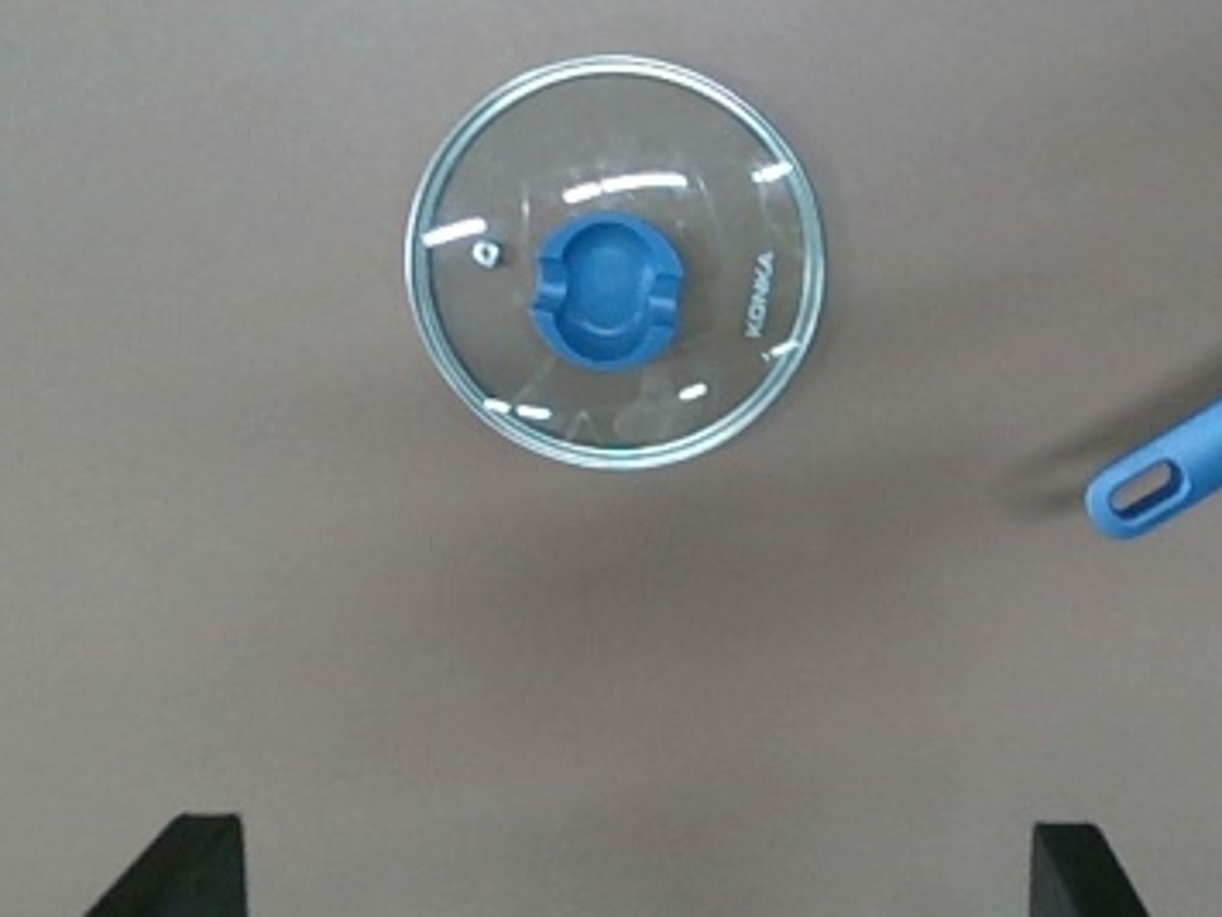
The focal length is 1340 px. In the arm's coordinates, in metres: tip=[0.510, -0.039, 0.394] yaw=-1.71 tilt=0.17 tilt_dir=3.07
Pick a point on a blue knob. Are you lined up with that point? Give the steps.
Blue knob: at (616, 276)
Where the gripper would land: (690, 246)
Offset right in the image: about -0.028 m
Offset up in the image: about -0.002 m
Image right, in the arm's axes = (cos(yaw), sin(yaw)) = (cos(-1.71), sin(-1.71)) = (-0.139, -0.990)
Image up, in the arm's axes = (-sin(yaw), cos(yaw)) = (0.990, -0.139)
Move = offset right * image right + offset up * image up = -0.028 * (-0.139, -0.990) + (-0.002) * (0.990, -0.139) = (0.002, 0.028) m
Goal = tip + move = (0.510, -0.039) + (0.002, 0.028) = (0.512, -0.011) m
Distance to move = sqrt(0.002^2 + 0.028^2) = 0.028 m
Lined up (within 0.02 m)? 0.028 >= 0.02, so no
